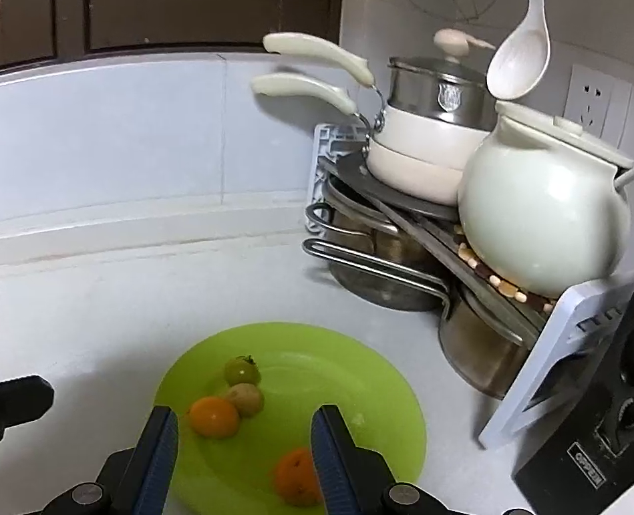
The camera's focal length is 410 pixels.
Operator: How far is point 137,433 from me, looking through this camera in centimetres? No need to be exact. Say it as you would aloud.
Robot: twenty-eight centimetres
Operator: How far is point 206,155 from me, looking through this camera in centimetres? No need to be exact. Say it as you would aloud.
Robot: fifty-two centimetres
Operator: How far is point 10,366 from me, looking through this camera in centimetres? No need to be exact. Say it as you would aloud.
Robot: thirty centimetres
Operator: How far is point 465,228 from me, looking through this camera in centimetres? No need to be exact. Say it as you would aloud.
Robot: thirty-three centimetres
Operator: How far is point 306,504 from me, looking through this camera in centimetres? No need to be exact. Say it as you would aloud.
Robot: twenty-four centimetres
